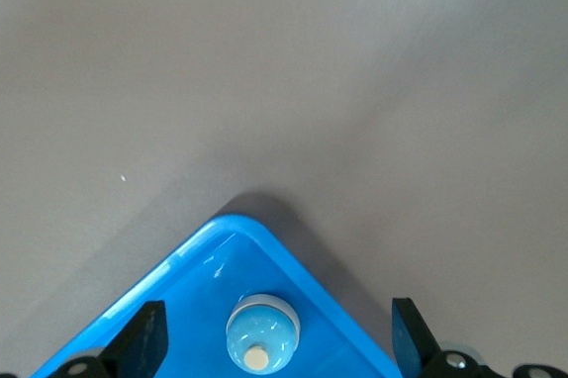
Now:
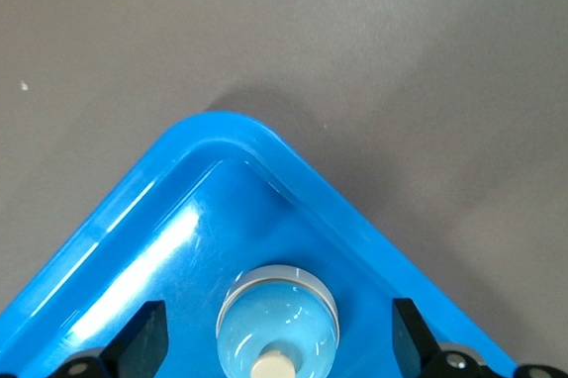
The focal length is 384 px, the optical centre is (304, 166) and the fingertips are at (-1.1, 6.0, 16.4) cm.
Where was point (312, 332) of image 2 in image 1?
[280, 337]
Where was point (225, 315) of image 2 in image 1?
[232, 321]
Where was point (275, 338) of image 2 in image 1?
[259, 339]
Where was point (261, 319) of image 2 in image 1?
[253, 327]
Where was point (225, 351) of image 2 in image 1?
[230, 343]
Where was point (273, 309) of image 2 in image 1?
[260, 322]
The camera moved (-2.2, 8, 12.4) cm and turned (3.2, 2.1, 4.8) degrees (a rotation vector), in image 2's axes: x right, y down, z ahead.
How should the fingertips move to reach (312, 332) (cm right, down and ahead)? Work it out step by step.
Match in image 1: (280, 337)
Lens distortion: small
With the camera's turn undone = (280, 337) rotated by (-3.2, -2.1, -4.8) degrees = (281, 366)
Parallax in y = 366 − 332 = 34 px
Pixels from centre = 366 − 166 = 200 px
Depth = (focal length × move down − pixels from centre × move ahead) ÷ parallax = (384 × 8 − 200 × 12.4) ÷ 34 = (3072 − 2480) ÷ 34 = 592 ÷ 34 = 17.4 cm
Right of the camera = (x − centre x) × depth ÷ focal length = (312 − 304) × 17.4 ÷ 384 = 0.4 cm
Down from the camera = (y − centre y) × depth ÷ focal length = (332 − 166) × 17.4 ÷ 384 = 7.5 cm
From the fingertips = (right, down, depth) − fingertips = (0.4, 7.5, 17.4) − (-1.1, 6.0, 16.4) = (1.5, 1.5, 1.0) cm
Between the fingers? maybe
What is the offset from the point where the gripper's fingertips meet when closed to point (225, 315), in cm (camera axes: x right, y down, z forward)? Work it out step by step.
Match in image 1: (232, 321)
Lens distortion: small
With the camera's turn undone = (232, 321) rotated by (-3.2, -2.1, -4.8) degrees = (230, 354)
Parallax in y = 354 − 315 = 39 px
Pixels from centre = 354 − 166 = 188 px
Depth = (focal length × move down − pixels from centre × move ahead) ÷ parallax = (384 × 8 − 188 × 12.4) ÷ 39 = (3072 − 2331.2) ÷ 39 = 740.8 ÷ 39 = 19.0 cm
Right of the camera = (x − centre x) × depth ÷ focal length = (225 − 304) × 19.0 ÷ 384 = -3.9 cm
Down from the camera = (y − centre y) × depth ÷ focal length = (315 − 166) × 19.0 ÷ 384 = 7.4 cm
From the fingertips = (right, down, depth) − fingertips = (-3.9, 7.4, 19.0) − (-1.1, 6.0, 16.4) = (-2.8, 1.4, 2.6) cm
Between the fingers? no
